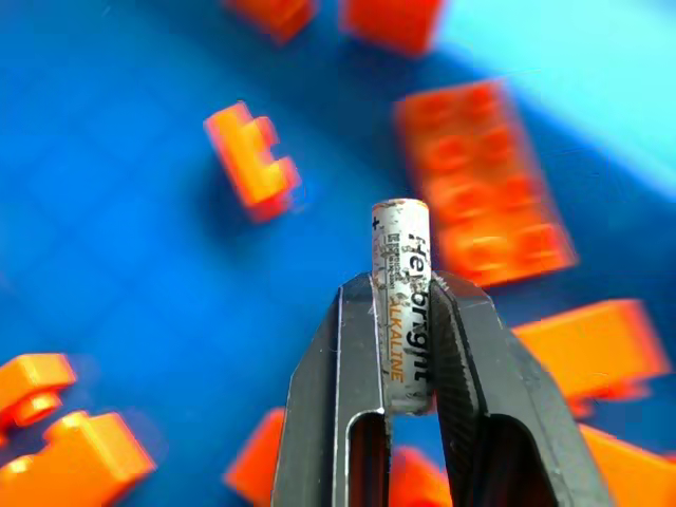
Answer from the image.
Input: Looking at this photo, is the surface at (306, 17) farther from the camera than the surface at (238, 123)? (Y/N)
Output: Y.
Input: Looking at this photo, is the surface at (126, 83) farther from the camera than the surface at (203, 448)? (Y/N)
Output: Y.
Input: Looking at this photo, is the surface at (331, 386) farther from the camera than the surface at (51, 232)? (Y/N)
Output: N.
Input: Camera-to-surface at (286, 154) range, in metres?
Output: 0.135
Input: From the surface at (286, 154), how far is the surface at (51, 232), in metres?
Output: 0.077
